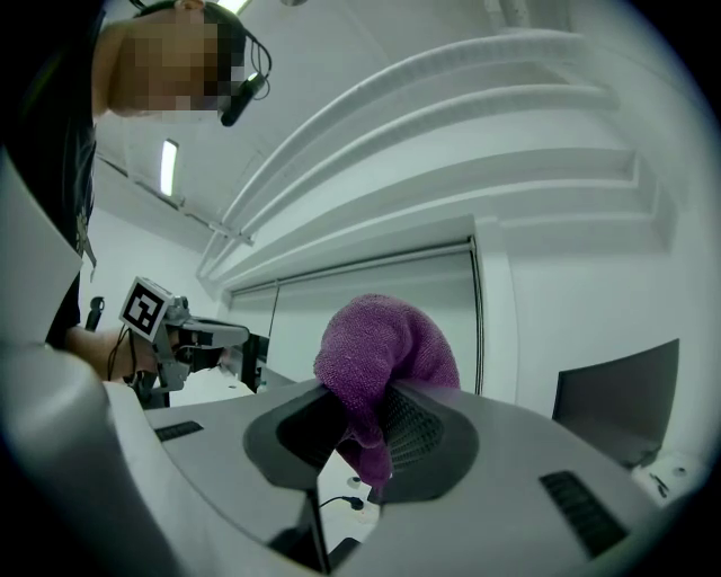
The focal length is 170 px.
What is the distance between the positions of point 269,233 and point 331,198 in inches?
30.61

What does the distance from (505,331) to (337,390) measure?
611 millimetres

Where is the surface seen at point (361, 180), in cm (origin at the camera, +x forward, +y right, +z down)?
(92.5, -2.0, -64.0)

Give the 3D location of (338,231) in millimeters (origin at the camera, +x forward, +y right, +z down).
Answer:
(1079, -170, -366)

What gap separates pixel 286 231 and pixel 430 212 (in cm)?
107.3

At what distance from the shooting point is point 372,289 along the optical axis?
1.04 metres

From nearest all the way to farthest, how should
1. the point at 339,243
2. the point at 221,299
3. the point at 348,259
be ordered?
the point at 339,243
the point at 348,259
the point at 221,299

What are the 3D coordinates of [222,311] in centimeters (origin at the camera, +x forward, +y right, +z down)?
(240.0, -242.8, 41.9)

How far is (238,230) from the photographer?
1266 millimetres

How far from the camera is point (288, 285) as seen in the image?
157.9 cm

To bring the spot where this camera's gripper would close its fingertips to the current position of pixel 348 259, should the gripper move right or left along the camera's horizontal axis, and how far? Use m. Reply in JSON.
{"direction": "left", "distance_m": 0.099}

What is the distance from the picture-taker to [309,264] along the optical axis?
4.153ft

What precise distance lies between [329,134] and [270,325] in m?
1.65

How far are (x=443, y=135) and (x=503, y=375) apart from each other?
3.695ft

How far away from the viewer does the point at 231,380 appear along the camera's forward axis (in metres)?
1.14

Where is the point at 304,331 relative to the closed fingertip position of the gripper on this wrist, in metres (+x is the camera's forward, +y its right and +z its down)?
(1.156, -0.459, 0.297)

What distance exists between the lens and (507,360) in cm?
42.1

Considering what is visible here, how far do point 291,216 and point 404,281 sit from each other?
1.08 meters

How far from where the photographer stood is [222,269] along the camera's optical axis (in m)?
2.28

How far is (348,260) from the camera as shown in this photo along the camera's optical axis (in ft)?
3.80

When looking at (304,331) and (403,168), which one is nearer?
(403,168)

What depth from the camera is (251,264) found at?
173.7 cm

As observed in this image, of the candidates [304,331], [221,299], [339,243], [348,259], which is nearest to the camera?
[339,243]

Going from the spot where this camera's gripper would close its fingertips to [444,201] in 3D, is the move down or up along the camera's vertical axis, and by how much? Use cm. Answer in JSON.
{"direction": "up", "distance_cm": 46.6}

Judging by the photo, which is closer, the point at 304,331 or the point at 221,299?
the point at 304,331

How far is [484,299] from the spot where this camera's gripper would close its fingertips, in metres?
0.65

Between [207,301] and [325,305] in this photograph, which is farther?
[207,301]
